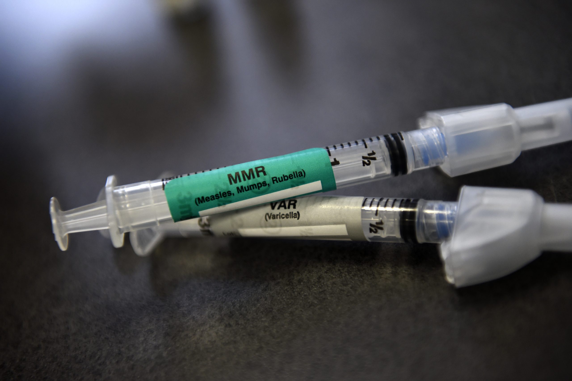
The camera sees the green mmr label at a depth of 5.4 inches.
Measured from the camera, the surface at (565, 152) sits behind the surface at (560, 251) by 0.9 inches.
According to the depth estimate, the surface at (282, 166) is 5.4 inches from the camera.
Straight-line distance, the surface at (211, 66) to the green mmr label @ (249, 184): 2.7 inches.
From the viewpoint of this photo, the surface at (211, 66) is 7.6 inches away.
